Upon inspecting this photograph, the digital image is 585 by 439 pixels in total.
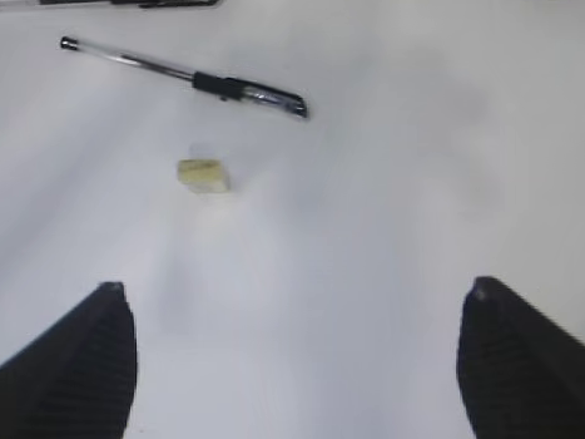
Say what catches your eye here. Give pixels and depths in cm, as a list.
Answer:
- eraser (203, 174): 31.9 cm

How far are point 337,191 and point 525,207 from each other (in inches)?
4.04

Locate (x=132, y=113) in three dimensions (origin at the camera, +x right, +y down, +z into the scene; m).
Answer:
(-0.095, -0.063, 0.360)

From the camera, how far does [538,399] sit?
0.291 ft

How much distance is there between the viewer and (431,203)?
1.117 feet

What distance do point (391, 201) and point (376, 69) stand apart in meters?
0.079

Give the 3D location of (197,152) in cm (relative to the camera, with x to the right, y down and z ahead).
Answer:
(-5.5, -3.9, 35.4)

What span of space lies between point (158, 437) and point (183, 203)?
0.123 meters

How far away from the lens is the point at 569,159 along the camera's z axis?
1.113ft

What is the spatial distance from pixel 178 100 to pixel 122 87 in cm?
3.6

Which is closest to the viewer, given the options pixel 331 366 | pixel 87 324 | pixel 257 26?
pixel 87 324

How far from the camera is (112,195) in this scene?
35.4 cm

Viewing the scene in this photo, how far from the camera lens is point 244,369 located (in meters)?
0.335

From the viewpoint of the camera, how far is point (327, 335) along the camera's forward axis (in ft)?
1.096

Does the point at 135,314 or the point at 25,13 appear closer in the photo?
the point at 135,314

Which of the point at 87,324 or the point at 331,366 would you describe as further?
the point at 331,366

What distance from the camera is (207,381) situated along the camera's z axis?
33.6cm

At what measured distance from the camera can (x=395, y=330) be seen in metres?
0.332
